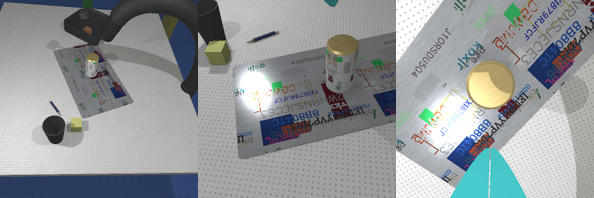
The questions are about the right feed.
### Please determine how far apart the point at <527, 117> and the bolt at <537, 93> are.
About 5.8 cm

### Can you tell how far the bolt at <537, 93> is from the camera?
About 35.0 cm

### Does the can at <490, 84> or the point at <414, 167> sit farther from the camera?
The point at <414, 167>

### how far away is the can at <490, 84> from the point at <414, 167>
About 29.9 cm

